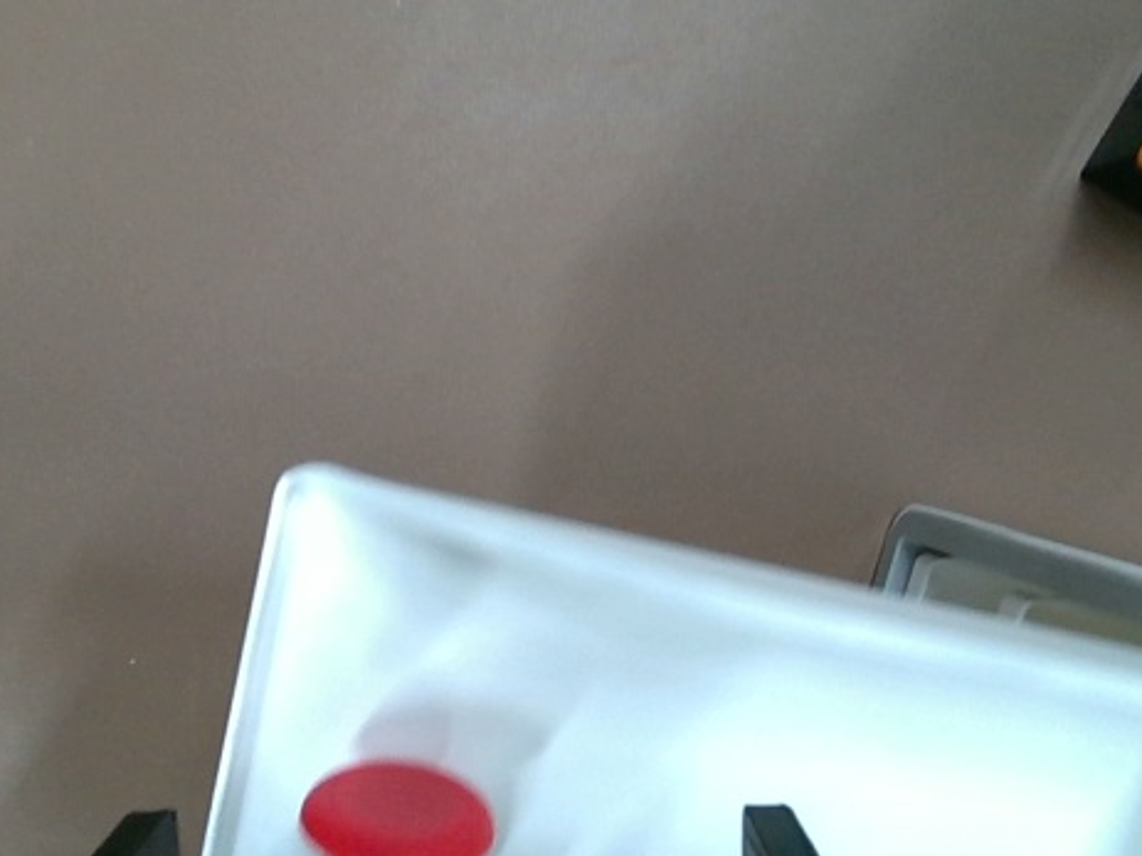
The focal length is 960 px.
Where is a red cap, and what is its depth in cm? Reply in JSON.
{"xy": [395, 825], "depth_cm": 23.8}
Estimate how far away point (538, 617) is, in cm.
25.8
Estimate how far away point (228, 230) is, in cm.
34.3
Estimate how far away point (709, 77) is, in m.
0.340
